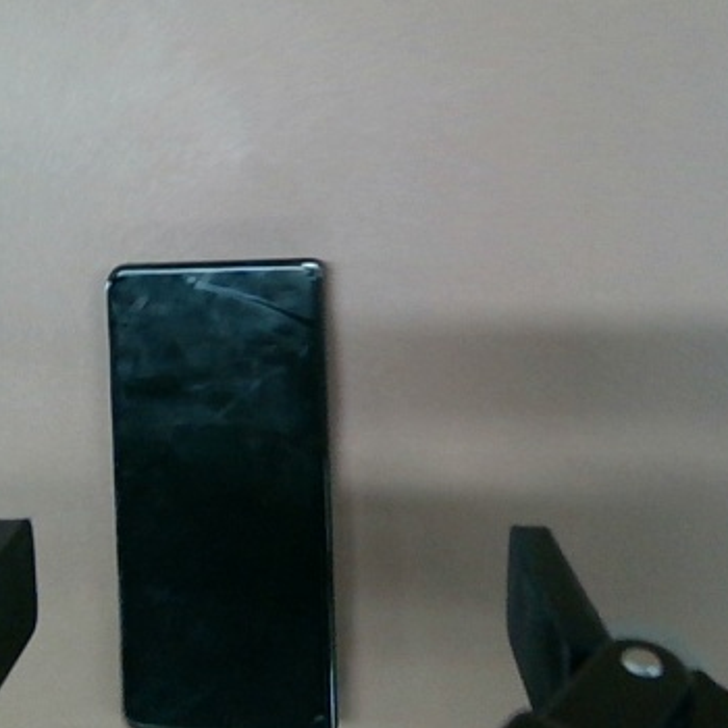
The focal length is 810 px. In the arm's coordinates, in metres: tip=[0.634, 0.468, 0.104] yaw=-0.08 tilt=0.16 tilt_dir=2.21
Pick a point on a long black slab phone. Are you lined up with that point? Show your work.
Long black slab phone: pixel (223, 502)
Spot straight below the gripper: (325, 440)
Error right in the picture: about -0.033 m
Error up in the picture: about -0.020 m
Picture right, in the arm's axes = (cos(yaw), sin(yaw)) = (cos(-0.08), sin(-0.08)) = (0.997, -0.080)
Picture up, in the arm's axes = (-sin(yaw), cos(yaw)) = (0.080, 0.997)
Move = error right * picture right + error up * picture up = -0.033 * (0.997, -0.080) + (-0.020) * (0.080, 0.997) = (-0.035, -0.017) m
Goal = tip + move = (0.634, 0.468) + (-0.035, -0.017) = (0.599, 0.451) m
Distance to move = sqrt((-0.035)^2 + (-0.017)^2) = 0.039 m
Lined up (within 0.02 m)? 0.039 >= 0.02, so no
